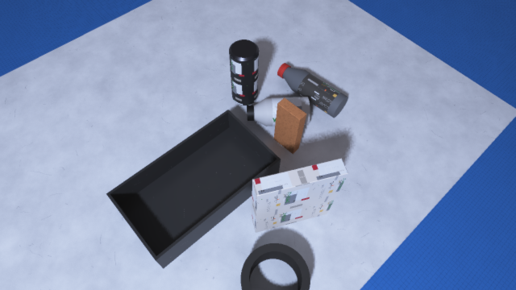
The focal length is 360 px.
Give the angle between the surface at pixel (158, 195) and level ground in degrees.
0
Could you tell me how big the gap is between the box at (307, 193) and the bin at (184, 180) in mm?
32
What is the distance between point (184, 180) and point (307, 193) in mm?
242
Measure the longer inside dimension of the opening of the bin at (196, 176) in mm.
243
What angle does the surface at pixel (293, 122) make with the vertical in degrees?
0
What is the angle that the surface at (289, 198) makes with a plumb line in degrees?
0
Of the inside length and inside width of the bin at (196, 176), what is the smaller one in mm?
131
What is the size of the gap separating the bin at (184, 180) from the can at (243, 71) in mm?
53
